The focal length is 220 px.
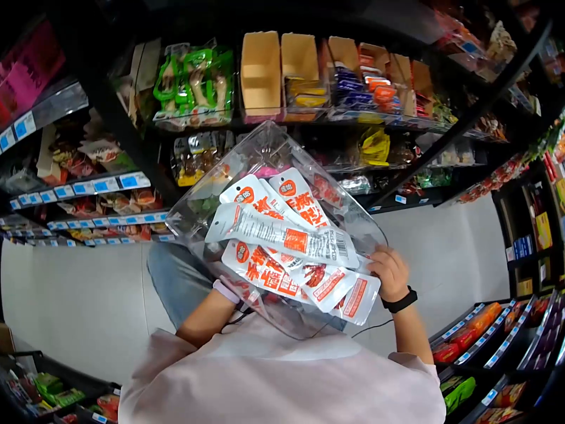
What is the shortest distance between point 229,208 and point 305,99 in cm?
24.5

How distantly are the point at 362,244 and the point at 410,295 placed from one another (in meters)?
0.146

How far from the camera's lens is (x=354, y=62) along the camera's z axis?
0.425 meters

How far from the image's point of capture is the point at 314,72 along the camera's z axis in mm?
424

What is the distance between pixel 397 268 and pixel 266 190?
0.872 feet

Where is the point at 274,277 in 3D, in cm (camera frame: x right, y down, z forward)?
(-1.3, 10.7, 34.6)

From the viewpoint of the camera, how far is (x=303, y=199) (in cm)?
37.0

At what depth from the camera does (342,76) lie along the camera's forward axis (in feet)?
1.391

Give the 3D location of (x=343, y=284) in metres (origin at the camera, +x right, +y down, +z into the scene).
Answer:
(0.097, 0.115, 0.322)

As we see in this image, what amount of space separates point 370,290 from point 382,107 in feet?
1.303

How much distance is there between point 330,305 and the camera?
1.015 ft

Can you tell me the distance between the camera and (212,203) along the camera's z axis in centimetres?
37.4

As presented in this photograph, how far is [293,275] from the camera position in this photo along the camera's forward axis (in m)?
0.338

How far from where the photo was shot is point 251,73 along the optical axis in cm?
46.9

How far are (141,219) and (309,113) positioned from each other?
643 mm

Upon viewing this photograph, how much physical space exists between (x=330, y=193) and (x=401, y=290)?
218 millimetres

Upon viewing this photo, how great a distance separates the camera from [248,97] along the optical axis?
1.538 ft

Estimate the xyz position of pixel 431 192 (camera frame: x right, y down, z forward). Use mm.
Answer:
(898, -105, 1075)
